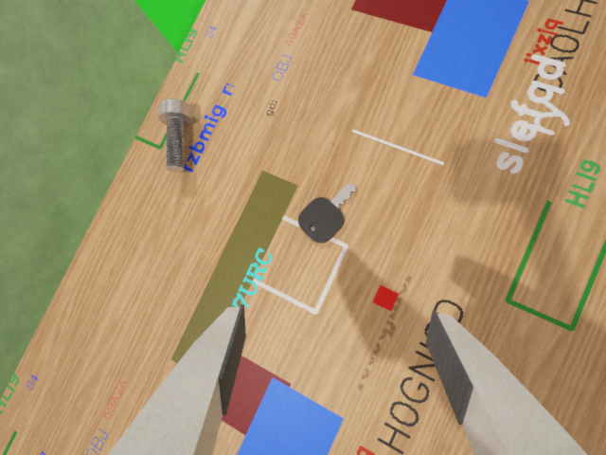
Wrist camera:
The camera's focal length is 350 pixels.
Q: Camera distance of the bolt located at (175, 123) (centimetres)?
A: 24.8 centimetres
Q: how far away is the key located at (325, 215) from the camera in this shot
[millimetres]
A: 231 millimetres
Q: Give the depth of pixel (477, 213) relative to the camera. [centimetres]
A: 21.7 centimetres
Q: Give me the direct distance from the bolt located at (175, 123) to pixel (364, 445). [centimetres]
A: 23.9 centimetres
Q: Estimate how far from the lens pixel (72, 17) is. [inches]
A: 20.8 inches
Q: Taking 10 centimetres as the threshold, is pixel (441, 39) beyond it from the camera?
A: yep
